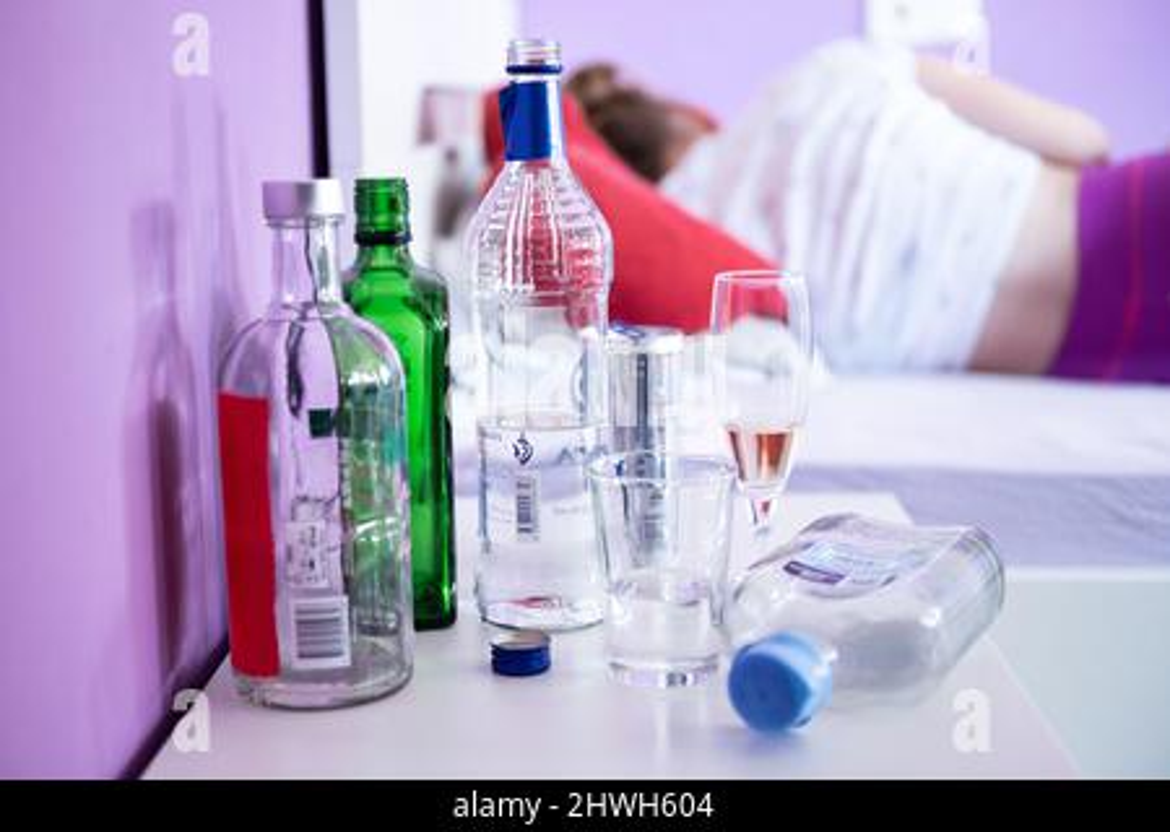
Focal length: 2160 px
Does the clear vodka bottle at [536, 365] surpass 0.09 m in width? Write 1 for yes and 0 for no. 0
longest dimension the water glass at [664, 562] around 0.12 m
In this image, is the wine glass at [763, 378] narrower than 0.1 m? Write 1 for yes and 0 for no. 1
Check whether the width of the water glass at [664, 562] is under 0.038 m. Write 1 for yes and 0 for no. 0
